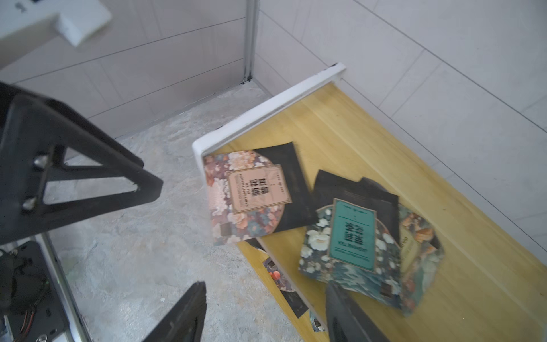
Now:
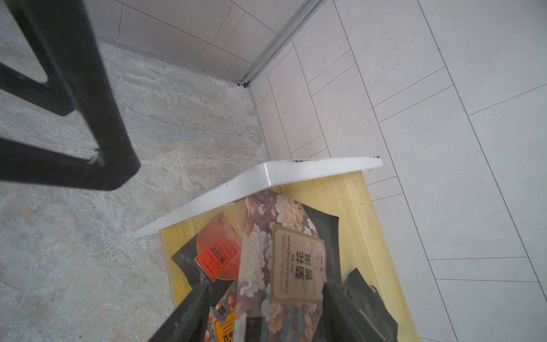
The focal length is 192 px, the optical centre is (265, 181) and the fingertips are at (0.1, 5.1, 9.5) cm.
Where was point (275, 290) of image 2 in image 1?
[236, 207]
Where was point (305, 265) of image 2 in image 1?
[260, 185]
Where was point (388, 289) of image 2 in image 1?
[395, 172]
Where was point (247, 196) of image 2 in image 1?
[204, 165]
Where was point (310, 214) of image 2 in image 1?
[263, 152]
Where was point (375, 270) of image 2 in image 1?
[369, 162]
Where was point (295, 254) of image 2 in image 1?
[249, 182]
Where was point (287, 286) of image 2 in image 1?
[247, 202]
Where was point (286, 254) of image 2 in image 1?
[240, 185]
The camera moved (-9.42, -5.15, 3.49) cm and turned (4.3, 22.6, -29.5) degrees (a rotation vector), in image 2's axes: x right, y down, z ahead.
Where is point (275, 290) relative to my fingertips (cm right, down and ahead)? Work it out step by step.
Match in image 1: (236, 207)
Lens distortion: small
Without the rotation = (236, 207) rotated by (-4.3, -22.6, 29.5) degrees = (136, 184)
Parallax in x = 136 - 275 = -139 px
Pixels from centre = 136 - 265 = -129 px
Depth = (focal length * move right - pixels from centre * move ahead) / parallax = (192 * (-9.42) - (-129) * 3.49) / (-139) = (-1808.64 - (-450.21)) / (-139) = -1358.43 / (-139) = 9.8 cm
Right of the camera ≈ 0.5 cm
Down from the camera ≈ 5.2 cm
From the fingertips = (right, down, depth) - fingertips = (0.5, 5.2, 9.8) - (0.1, 5.1, 9.5) = (0.4, 0.1, 0.3) cm
Is that point where the fingertips would close? yes
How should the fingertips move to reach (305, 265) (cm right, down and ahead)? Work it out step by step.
Match in image 1: (260, 185)
Lens distortion: small
Without the rotation = (260, 185) rotated by (-4.3, -22.6, 29.5) degrees = (177, 176)
Parallax in x = 177 - 305 = -128 px
Pixels from centre = 177 - 265 = -88 px
Depth = (focal length * move right - pixels from centre * move ahead) / parallax = (192 * (-9.42) - (-88) * 3.49) / (-128) = (-1808.64 - (-307.12)) / (-128) = -1501.52 / (-128) = 11.7 cm
Right of the camera ≈ 2.5 cm
Down from the camera ≈ 4.8 cm
From the fingertips = (right, down, depth) - fingertips = (2.5, 4.8, 11.7) - (0.1, 5.1, 9.5) = (2.4, -0.3, 2.2) cm
Is that point where the fingertips would close? no
